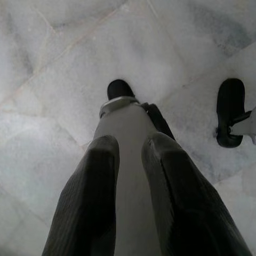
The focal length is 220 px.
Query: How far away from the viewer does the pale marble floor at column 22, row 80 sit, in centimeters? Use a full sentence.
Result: The distance from the camera to the pale marble floor at column 22, row 80 is 59.1cm.
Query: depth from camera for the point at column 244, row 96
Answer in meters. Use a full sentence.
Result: In camera coordinates, the point at column 244, row 96 has a depth of 0.609m.
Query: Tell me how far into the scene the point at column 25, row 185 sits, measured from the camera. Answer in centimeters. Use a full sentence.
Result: The camera sees the point at column 25, row 185 at a depth of 66.9cm.
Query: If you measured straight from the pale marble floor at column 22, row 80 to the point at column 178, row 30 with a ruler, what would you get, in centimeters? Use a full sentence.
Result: The real-world distance between the pale marble floor at column 22, row 80 and the point at column 178, row 30 is approximately 44.9cm.
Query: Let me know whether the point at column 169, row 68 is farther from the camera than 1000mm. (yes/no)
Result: no
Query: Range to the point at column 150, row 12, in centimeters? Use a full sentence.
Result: The range from the camera to the point at column 150, row 12 is 56.3cm.
